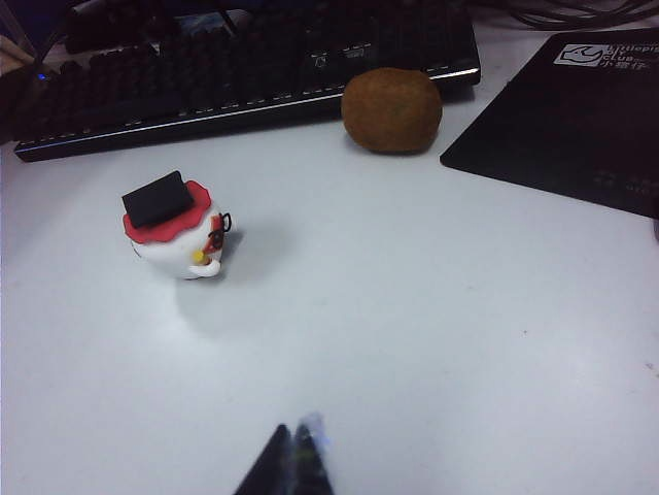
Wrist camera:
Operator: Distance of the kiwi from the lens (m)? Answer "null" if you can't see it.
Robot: 0.313 metres
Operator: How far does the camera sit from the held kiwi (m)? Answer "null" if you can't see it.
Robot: null
